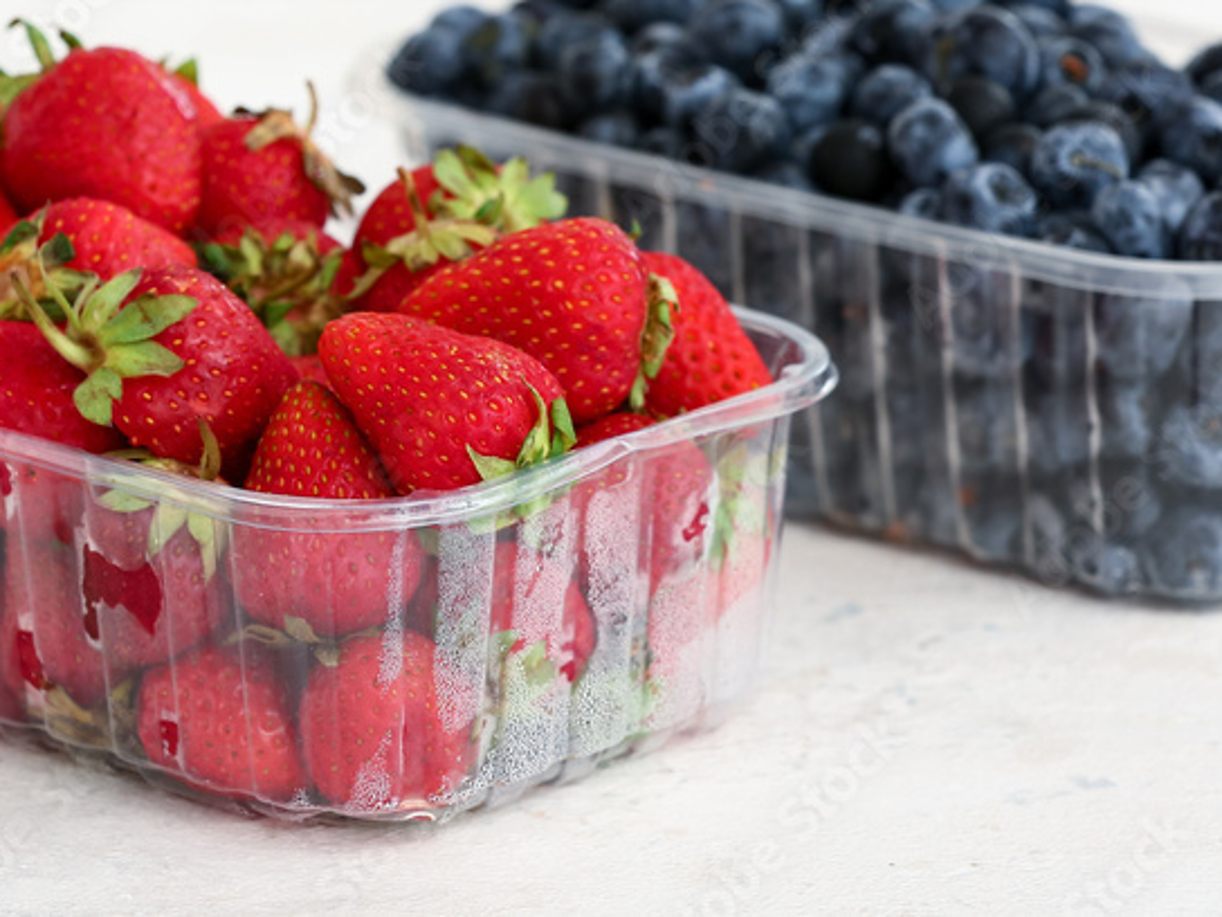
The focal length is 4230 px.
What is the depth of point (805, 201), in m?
0.680
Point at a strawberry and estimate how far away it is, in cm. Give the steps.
Position in the image: (558, 309)
Endpoints: (436, 268), (661, 347)
Size in the image = sqrt((661 - 436)**2 + (347 - 268)**2) = 238 px
True size ~ 3.3 cm
Distance = focal length * true size / size in the image = 4230 * 3.3 / 238 = 58.7 cm
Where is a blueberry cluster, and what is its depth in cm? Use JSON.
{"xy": [955, 95], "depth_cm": 68.7}
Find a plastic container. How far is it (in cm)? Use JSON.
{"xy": [183, 578], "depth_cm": 56.9}
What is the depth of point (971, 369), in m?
0.668
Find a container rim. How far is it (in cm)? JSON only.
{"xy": [142, 479], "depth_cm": 56.8}
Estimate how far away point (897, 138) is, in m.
0.674
